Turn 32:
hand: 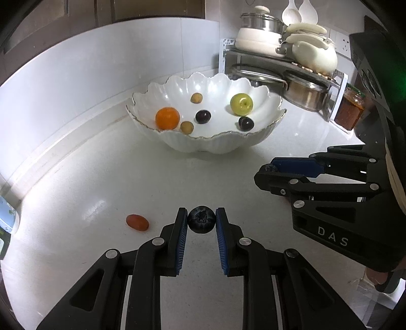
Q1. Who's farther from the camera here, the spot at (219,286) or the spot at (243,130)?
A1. the spot at (243,130)

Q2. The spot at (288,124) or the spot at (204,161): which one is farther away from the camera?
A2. the spot at (288,124)

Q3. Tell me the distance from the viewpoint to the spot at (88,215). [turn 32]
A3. 6.7 inches

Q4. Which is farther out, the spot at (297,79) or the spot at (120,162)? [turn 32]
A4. the spot at (297,79)

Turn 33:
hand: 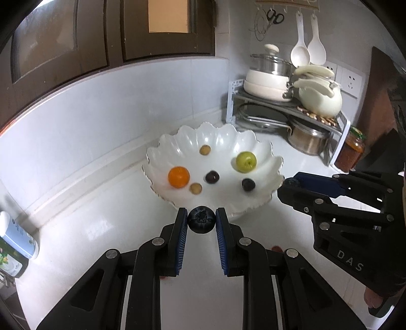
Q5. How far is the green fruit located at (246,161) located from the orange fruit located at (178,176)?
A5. 5.7 inches

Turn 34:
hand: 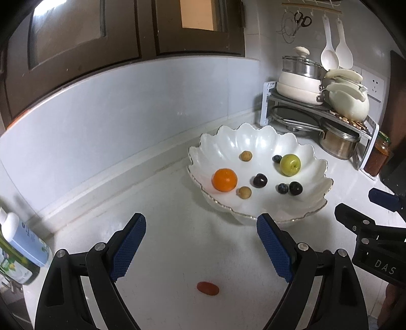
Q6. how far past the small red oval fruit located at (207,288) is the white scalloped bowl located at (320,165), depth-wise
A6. 3.8 inches

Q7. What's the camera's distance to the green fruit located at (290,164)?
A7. 11.2 inches

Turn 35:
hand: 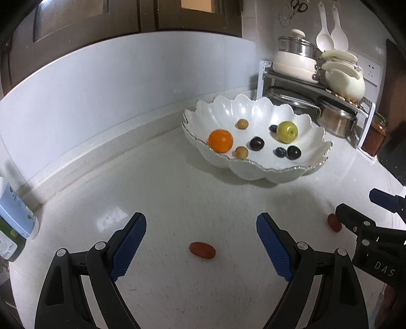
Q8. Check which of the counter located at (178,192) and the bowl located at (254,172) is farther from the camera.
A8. the counter

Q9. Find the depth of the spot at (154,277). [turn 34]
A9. 7.1 inches

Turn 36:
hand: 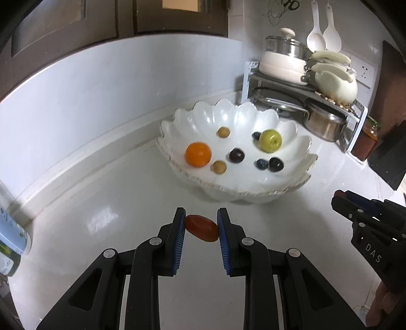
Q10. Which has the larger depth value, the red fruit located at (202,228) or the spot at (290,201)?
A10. the spot at (290,201)

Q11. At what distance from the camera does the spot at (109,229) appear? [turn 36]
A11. 7.7 inches

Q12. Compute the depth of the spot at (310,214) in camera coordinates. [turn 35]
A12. 7.2 inches

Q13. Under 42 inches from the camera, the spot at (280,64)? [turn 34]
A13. yes

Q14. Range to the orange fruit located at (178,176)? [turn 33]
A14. 11.9 inches

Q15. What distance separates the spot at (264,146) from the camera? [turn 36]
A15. 11.5 inches

